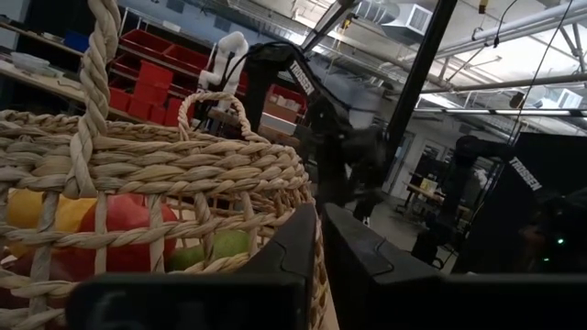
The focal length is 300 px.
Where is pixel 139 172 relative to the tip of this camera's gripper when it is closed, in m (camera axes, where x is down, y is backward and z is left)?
(-0.016, -0.047, 0.093)

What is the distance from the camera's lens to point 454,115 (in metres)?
4.95

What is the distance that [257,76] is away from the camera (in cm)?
71.2

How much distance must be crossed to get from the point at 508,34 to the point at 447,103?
1.57 meters

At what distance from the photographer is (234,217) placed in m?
0.17

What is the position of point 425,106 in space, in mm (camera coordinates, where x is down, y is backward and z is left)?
(-1031, -4994, -2185)

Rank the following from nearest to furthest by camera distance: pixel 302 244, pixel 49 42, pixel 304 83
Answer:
pixel 302 244 → pixel 304 83 → pixel 49 42

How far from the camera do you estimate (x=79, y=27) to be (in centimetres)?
465.5

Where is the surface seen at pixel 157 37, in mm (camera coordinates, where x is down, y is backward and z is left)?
(-2083, -4693, 2204)

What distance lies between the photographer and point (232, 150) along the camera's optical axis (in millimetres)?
184

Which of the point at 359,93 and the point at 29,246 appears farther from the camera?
the point at 359,93

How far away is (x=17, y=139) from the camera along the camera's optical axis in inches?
6.09

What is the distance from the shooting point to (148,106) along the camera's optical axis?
2.19 m

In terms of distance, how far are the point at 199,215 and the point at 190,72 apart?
16.320ft

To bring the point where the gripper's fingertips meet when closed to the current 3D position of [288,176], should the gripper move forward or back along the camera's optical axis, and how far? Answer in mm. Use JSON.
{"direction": "forward", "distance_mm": 102}

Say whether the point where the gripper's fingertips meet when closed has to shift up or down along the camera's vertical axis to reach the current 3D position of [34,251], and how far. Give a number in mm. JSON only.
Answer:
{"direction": "down", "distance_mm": 22}

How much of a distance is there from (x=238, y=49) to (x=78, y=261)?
265.7 centimetres

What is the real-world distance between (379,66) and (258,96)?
485.5 cm

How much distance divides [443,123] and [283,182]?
5438 millimetres

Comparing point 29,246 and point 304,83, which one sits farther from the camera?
point 304,83

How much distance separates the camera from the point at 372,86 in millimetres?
5157

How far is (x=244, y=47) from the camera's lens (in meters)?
2.55

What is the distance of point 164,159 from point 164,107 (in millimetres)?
2321

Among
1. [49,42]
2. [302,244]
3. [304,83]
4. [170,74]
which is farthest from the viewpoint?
[49,42]

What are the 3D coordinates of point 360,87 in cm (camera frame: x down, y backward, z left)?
(-139.2, -514.2, -113.0)

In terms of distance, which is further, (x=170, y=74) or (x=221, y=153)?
(x=170, y=74)

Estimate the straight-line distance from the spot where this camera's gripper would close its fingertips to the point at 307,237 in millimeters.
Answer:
33
